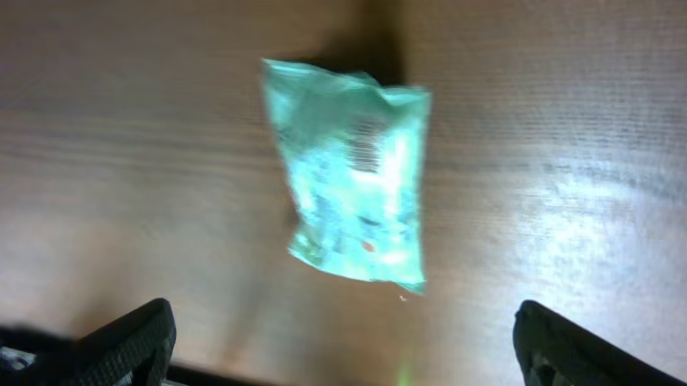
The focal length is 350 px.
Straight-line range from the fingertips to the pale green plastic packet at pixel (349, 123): 2.9 inches.
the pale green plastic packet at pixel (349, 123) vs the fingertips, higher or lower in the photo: Higher.
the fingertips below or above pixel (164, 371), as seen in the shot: Above.
